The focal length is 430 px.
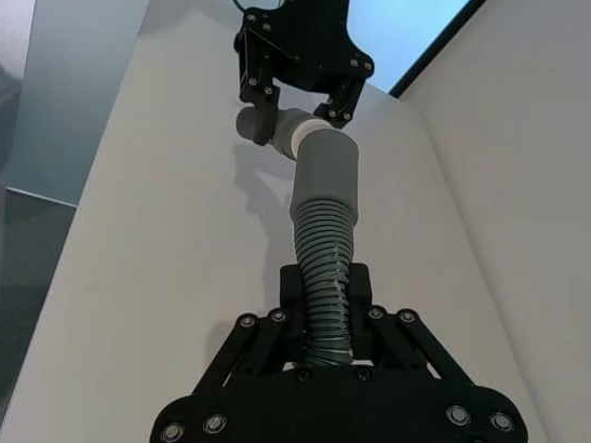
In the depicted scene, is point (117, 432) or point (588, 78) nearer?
point (117, 432)

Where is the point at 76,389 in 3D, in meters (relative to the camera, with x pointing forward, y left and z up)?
(0.251, 0.129, -0.099)

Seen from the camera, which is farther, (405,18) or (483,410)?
(405,18)

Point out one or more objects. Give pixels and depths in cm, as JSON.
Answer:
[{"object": "socket", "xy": [326, 170], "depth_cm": 18.7}]

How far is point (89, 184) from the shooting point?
13.65 inches

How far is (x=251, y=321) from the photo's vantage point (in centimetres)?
15.4

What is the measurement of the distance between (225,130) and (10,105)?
47.69 inches

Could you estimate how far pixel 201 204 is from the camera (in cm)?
38.3

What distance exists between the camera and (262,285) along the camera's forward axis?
35.7 centimetres

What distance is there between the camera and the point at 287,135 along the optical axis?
237 millimetres

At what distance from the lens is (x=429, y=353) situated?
0.457 ft

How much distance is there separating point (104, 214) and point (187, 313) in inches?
4.10

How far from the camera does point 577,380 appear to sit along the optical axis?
0.432m

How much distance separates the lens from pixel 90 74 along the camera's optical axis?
89.5cm

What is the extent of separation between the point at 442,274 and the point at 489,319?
0.251ft

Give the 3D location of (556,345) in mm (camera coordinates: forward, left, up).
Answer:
(462, -293, -138)

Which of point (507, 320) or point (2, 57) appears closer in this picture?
point (507, 320)

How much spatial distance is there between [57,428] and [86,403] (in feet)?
0.061
